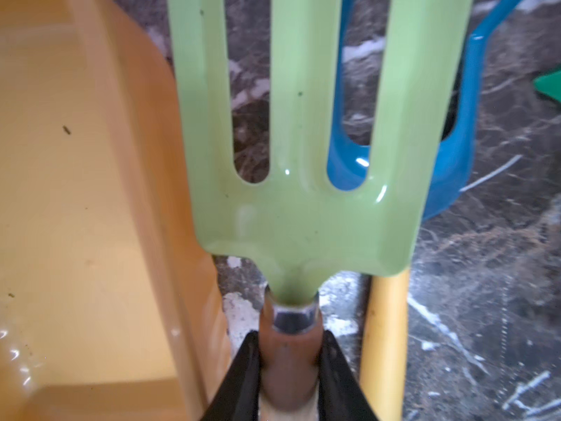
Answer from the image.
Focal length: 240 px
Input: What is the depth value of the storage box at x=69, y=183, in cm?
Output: 12.8cm
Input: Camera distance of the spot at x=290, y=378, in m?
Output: 0.075m
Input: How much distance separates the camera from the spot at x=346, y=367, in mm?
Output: 72mm
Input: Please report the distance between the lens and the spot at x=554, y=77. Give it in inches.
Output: 3.9in
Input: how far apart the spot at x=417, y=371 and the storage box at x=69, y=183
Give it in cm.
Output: 23.2cm
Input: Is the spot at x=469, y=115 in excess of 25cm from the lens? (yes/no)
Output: no
